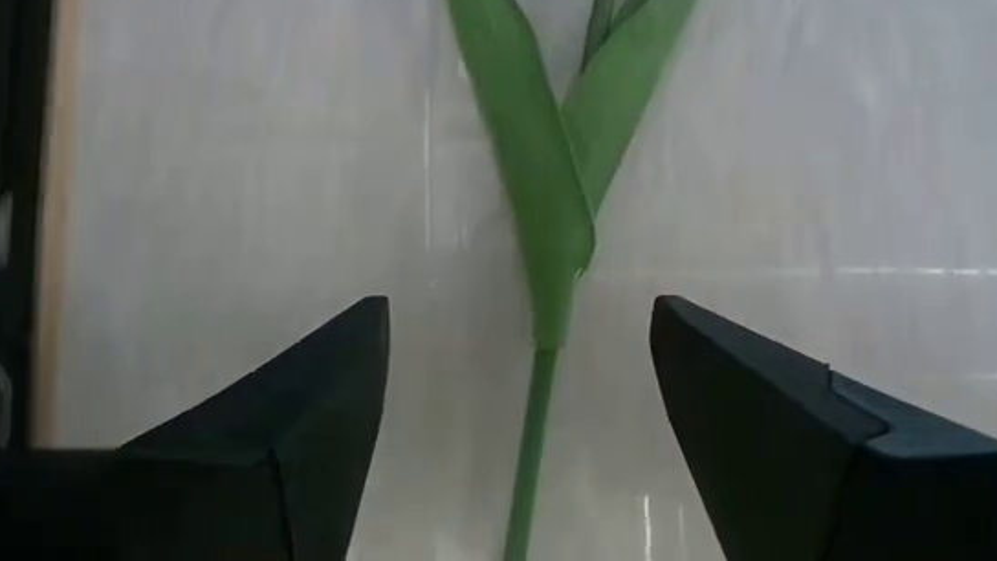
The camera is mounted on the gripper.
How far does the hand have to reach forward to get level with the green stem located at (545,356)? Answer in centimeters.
1.9 centimeters

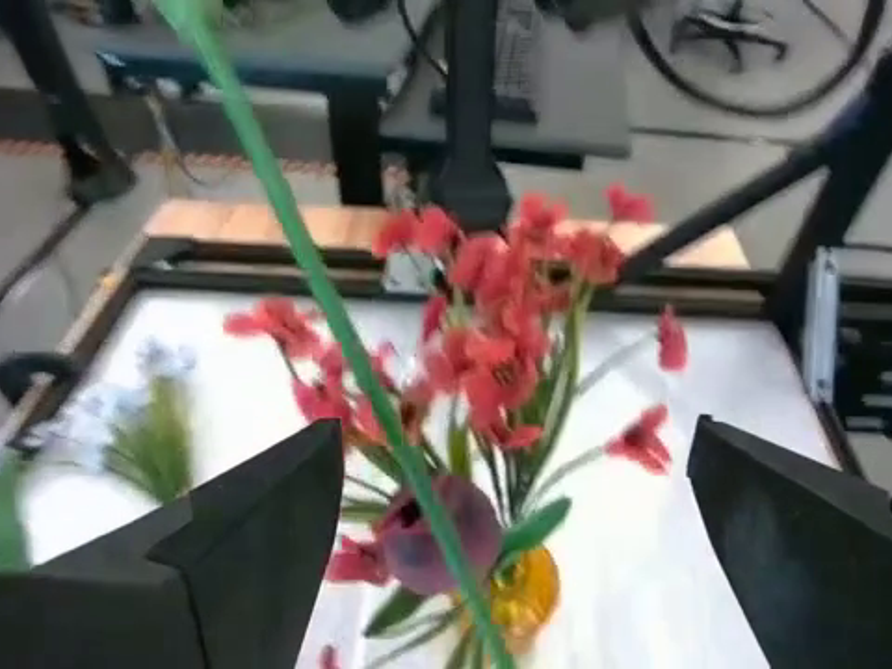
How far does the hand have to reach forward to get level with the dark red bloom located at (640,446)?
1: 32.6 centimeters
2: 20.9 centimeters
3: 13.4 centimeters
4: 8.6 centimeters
3

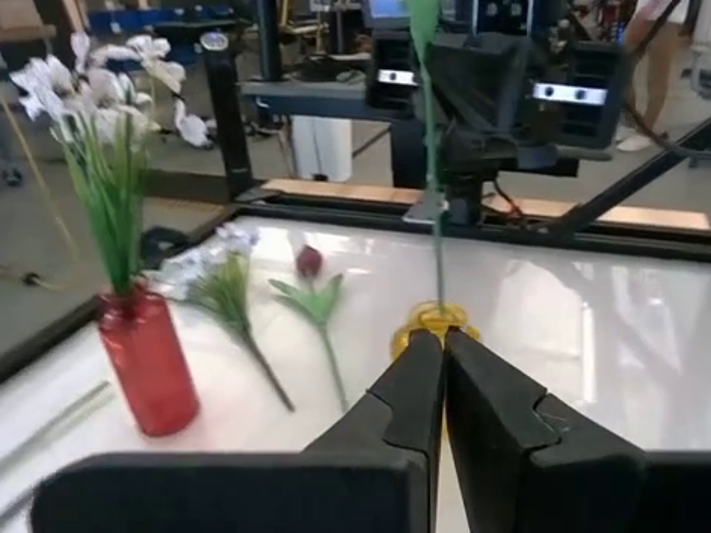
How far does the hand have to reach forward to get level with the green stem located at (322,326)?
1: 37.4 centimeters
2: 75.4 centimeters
1

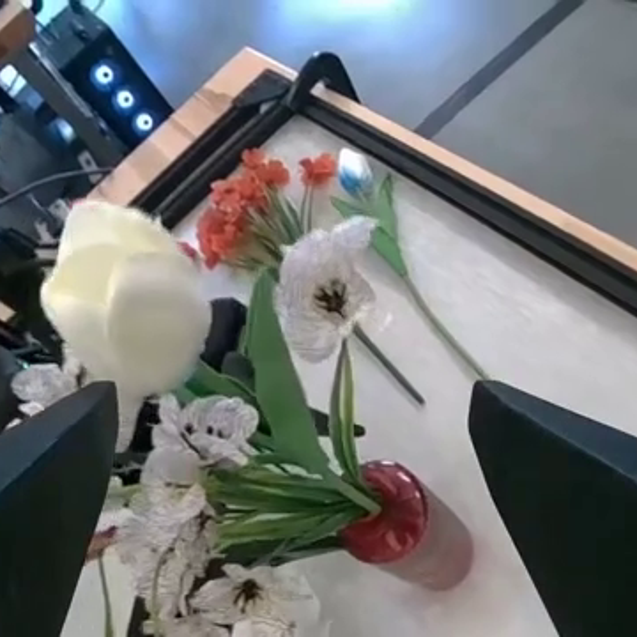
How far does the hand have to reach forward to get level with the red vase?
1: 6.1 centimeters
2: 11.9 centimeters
2

